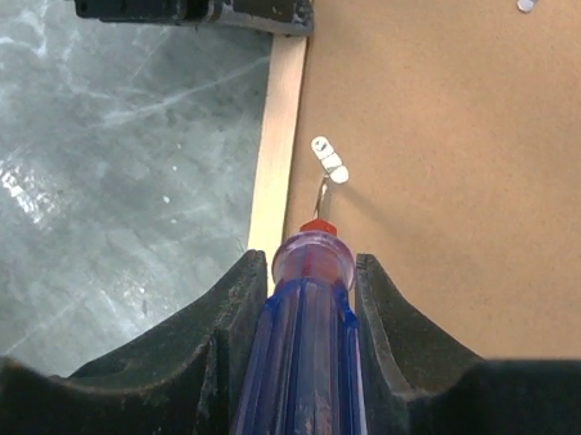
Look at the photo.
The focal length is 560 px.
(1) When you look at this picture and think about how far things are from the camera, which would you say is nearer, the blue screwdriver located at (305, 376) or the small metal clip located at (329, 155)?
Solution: The blue screwdriver.
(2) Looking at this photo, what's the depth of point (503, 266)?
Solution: 0.251 m.
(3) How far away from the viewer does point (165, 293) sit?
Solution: 0.270 m.
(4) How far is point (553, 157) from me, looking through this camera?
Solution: 0.250 m.
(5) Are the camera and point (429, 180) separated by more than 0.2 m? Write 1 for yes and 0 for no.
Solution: 1
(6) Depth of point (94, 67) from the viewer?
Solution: 0.271 m.
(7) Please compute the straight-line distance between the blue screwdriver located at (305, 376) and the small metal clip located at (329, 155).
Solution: 0.164 m.
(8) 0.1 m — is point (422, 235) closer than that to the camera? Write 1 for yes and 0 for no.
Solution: 0
